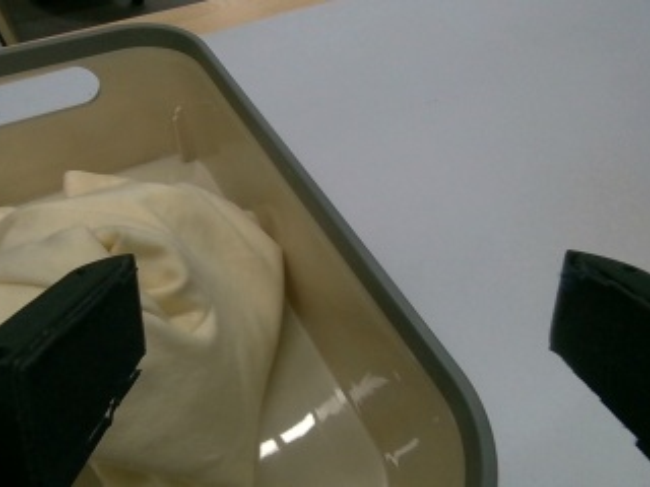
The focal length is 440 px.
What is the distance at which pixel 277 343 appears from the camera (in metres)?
0.205

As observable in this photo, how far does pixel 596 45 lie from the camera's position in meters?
0.428

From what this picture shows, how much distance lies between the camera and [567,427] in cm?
21.6

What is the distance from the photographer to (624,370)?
77mm

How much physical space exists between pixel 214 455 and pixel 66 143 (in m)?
0.198

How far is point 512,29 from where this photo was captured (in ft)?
1.425

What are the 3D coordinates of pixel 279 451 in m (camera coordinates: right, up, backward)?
(-0.021, -0.093, -0.195)

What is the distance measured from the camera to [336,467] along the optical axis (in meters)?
0.194

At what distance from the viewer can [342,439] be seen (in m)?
0.199

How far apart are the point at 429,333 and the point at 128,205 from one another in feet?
0.384

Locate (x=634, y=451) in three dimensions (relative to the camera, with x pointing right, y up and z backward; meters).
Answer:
(0.144, -0.097, -0.213)

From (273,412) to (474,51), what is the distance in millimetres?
361

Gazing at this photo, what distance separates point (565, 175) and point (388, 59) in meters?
0.174

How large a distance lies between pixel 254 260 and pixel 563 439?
0.168m

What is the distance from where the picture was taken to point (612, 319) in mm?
78

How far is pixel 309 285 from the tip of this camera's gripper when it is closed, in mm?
88

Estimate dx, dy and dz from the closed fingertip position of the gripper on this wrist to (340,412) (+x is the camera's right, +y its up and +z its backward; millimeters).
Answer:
(4, -71, -92)

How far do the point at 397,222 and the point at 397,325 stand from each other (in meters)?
0.143

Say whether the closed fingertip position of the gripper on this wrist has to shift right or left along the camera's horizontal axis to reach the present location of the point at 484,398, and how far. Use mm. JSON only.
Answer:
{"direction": "right", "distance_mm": 75}

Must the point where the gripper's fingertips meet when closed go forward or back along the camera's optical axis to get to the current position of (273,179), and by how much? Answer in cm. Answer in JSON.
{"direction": "forward", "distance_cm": 8.2}

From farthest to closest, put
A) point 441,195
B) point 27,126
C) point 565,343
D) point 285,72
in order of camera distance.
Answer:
point 285,72 > point 441,195 > point 27,126 > point 565,343

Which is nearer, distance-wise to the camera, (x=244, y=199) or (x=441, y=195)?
(x=244, y=199)

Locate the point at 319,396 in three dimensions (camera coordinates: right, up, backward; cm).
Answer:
(-0.3, -7.3, -20.9)

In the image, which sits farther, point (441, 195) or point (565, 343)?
point (441, 195)

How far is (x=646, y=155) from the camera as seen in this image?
13.34 inches

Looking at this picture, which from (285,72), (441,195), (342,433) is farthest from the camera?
(285,72)

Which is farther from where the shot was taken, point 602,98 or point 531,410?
point 602,98
